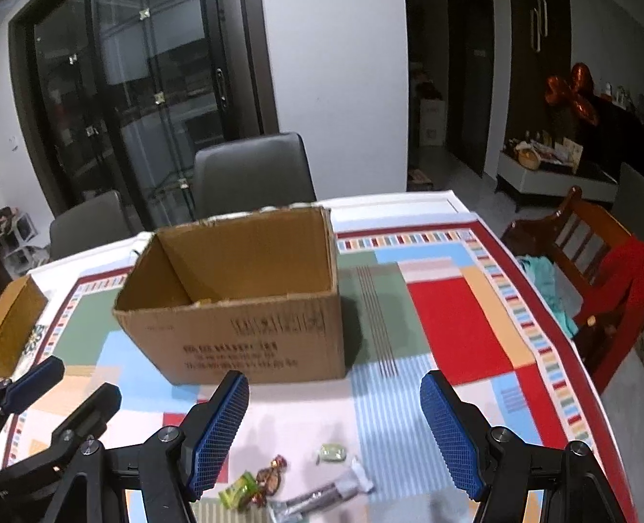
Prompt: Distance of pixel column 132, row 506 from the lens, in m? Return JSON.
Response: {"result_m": 0.197}

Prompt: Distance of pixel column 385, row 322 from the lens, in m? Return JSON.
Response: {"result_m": 0.386}

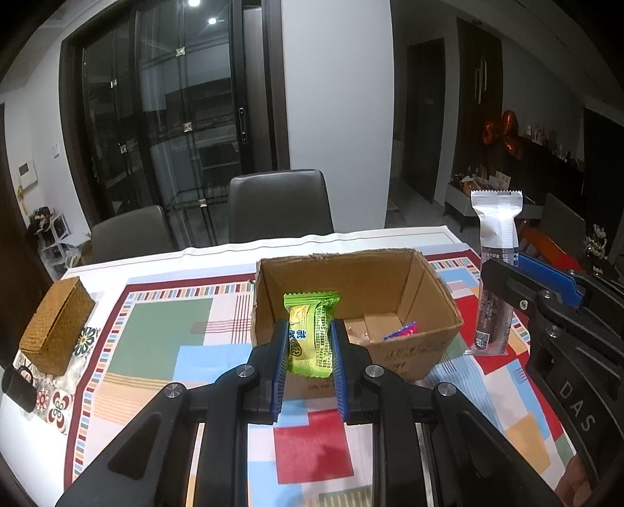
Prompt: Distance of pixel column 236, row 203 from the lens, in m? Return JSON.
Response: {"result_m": 0.836}

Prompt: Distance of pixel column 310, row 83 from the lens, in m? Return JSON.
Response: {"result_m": 0.952}

